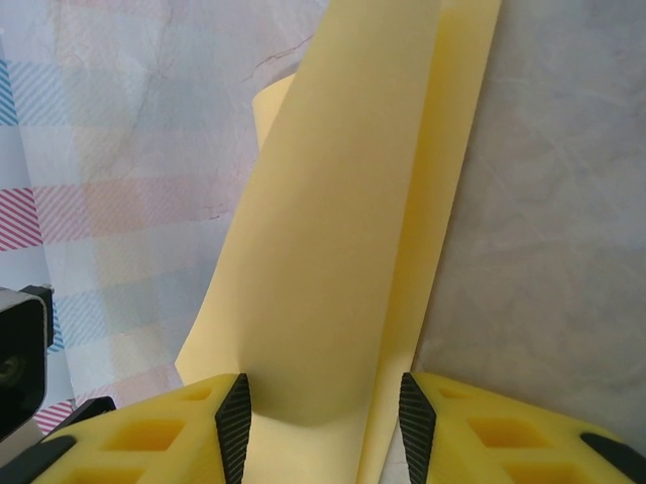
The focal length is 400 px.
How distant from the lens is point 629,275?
0.060 m

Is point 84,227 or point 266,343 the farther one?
point 84,227

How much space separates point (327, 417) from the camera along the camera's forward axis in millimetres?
99

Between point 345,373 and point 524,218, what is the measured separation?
52 mm

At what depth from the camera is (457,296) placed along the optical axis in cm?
8.3

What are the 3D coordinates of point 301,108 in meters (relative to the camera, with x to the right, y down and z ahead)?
(-0.004, -0.028, 0.082)

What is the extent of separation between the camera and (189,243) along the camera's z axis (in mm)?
179

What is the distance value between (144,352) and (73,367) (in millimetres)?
385

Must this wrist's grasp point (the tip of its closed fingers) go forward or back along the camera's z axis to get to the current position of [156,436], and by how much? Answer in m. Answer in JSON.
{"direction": "back", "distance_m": 0.023}

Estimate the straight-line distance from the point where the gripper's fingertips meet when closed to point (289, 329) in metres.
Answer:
0.017

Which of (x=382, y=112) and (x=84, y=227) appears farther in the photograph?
(x=84, y=227)

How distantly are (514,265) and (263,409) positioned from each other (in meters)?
0.070

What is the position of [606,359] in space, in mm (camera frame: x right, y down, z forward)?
(47, 19, 65)

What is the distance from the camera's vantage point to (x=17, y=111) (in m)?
0.507

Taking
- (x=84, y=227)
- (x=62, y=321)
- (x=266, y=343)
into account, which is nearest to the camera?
(x=266, y=343)

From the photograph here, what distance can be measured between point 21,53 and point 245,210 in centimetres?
46.6

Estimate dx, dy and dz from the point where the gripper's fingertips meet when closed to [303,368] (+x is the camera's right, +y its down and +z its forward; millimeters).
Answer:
(-5, -5, 2)

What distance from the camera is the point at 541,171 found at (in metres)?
0.067

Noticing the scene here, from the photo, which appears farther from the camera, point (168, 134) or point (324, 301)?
point (168, 134)

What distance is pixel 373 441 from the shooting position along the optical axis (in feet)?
0.341

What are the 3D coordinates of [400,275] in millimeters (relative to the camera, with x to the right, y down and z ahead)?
(18, 7, 85)

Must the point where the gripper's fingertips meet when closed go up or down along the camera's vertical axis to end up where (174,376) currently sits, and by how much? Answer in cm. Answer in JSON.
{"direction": "down", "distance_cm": 4.2}

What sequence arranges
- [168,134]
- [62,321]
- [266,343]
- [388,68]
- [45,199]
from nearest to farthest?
[388,68], [266,343], [168,134], [45,199], [62,321]

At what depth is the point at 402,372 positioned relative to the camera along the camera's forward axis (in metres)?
0.094

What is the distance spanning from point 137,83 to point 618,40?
193mm

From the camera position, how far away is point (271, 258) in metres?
0.091

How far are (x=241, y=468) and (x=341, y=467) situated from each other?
34mm
